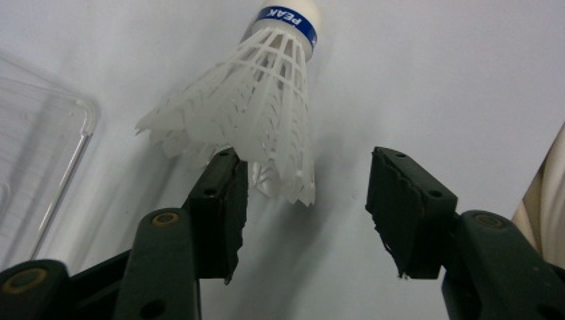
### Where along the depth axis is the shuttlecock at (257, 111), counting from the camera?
3.4 inches

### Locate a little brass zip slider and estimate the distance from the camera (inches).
little brass zip slider not visible

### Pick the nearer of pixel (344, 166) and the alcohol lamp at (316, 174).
not in view

